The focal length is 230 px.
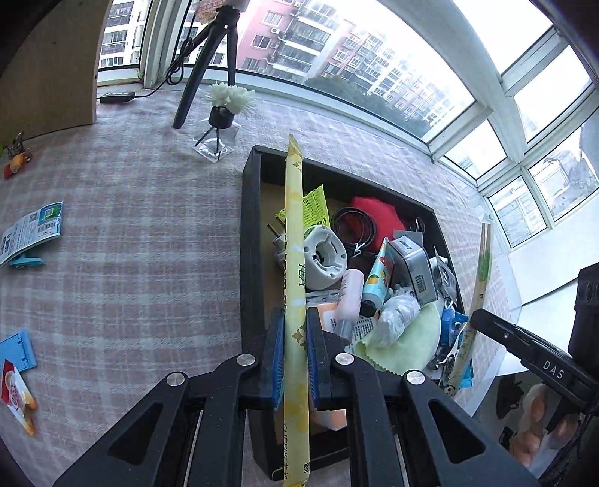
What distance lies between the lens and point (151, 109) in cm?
24.9

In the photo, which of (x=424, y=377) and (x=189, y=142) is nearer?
(x=424, y=377)

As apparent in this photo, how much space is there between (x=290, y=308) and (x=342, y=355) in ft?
0.13

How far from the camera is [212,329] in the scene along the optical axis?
18.6 centimetres

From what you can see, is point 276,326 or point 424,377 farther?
point 276,326

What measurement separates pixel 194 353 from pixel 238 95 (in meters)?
0.26

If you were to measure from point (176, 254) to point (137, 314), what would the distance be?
0.228ft

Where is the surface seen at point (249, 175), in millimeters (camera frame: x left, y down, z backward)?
(50, -86, -235)

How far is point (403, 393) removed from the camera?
60mm

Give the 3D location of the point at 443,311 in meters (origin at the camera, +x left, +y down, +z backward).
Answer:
(-0.191, 0.075, -0.249)

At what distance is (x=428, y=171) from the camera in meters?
0.62

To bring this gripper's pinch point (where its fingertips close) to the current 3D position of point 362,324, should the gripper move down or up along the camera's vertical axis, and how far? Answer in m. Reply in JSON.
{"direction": "down", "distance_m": 0.029}

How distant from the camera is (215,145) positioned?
10.00 inches

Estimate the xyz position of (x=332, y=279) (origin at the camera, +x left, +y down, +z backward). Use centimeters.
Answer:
(-3.3, 2.3, -20.7)

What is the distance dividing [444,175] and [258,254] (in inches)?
33.62

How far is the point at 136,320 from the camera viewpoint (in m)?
0.16

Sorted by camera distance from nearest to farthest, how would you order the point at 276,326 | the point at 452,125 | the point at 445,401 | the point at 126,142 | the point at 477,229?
the point at 445,401 → the point at 276,326 → the point at 126,142 → the point at 452,125 → the point at 477,229

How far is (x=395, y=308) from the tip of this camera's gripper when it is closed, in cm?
10.6

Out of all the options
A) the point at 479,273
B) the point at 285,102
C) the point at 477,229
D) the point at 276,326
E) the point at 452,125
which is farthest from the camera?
the point at 477,229

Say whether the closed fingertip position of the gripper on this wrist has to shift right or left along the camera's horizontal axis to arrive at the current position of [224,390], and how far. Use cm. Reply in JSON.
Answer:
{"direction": "left", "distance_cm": 2.2}

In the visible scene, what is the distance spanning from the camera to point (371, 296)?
0.20 metres

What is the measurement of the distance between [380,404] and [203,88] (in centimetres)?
47.6

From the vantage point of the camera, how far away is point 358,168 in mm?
400

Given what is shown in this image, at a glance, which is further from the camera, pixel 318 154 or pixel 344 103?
pixel 344 103

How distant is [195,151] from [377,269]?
0.845 feet

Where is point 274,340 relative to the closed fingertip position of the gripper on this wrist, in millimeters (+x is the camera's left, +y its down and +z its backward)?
(9, 1, 39)

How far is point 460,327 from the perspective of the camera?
0.833ft
